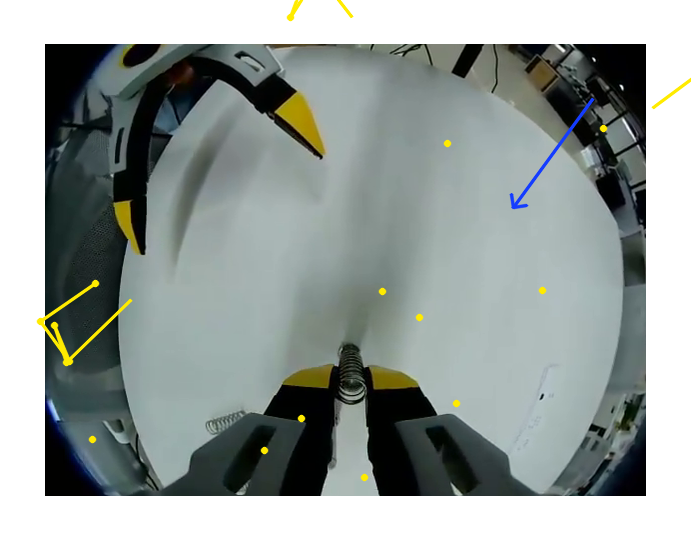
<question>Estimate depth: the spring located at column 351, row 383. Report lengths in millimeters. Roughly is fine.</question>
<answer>99</answer>
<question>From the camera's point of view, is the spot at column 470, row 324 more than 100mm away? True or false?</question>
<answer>true</answer>
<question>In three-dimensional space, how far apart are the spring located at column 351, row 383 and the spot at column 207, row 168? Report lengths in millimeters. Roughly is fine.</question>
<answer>233</answer>
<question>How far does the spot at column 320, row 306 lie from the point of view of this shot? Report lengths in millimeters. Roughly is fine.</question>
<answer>159</answer>
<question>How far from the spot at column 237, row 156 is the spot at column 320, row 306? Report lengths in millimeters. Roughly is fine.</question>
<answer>168</answer>
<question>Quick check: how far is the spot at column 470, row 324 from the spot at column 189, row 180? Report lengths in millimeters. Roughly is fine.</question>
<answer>316</answer>
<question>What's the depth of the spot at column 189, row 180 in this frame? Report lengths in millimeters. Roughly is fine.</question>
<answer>166</answer>
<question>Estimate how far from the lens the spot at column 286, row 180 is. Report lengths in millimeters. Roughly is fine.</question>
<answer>169</answer>
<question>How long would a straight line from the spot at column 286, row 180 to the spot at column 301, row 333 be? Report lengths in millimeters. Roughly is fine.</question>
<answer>130</answer>
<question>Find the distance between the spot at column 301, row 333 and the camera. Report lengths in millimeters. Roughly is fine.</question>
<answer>156</answer>
